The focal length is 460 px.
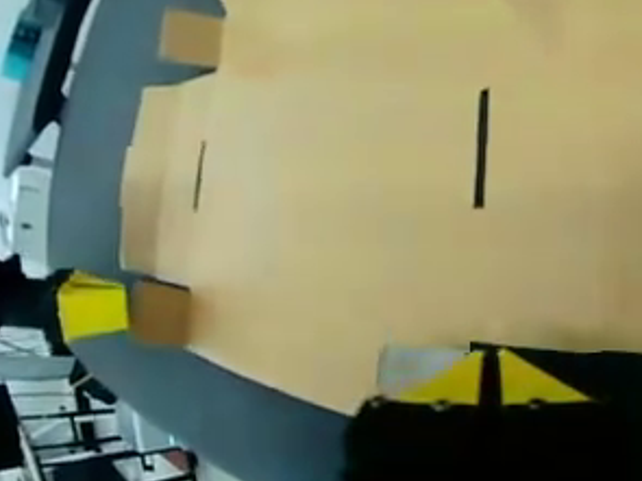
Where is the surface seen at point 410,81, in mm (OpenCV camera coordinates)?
(34, -64, 175)

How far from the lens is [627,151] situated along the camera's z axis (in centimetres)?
11.2

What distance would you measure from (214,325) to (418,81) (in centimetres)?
17.5

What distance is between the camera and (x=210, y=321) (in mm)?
263

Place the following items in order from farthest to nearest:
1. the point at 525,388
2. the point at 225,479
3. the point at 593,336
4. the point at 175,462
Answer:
the point at 175,462 > the point at 225,479 > the point at 593,336 > the point at 525,388

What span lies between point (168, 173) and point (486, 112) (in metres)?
0.238

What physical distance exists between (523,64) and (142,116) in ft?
0.931

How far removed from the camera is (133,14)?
0.477 m

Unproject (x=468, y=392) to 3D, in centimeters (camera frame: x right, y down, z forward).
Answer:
(2.8, 3.2, 8.6)

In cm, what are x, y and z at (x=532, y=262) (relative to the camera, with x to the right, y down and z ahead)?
(6.7, 0.8, 13.4)

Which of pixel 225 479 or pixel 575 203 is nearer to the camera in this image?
pixel 575 203

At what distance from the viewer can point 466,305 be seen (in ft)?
0.494

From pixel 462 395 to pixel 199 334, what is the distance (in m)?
0.214

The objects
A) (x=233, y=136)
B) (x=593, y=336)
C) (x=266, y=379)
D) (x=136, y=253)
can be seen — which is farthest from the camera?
(x=136, y=253)

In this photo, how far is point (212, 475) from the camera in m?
1.720

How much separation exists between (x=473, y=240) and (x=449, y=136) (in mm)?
40

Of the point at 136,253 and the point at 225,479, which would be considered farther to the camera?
the point at 225,479

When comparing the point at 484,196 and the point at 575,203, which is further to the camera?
the point at 484,196

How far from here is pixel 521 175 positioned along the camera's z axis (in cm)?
13.9

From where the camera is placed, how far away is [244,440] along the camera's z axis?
9.67 inches

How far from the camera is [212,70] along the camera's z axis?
0.295m

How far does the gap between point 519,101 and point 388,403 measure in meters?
0.113

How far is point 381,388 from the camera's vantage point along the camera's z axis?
170 millimetres
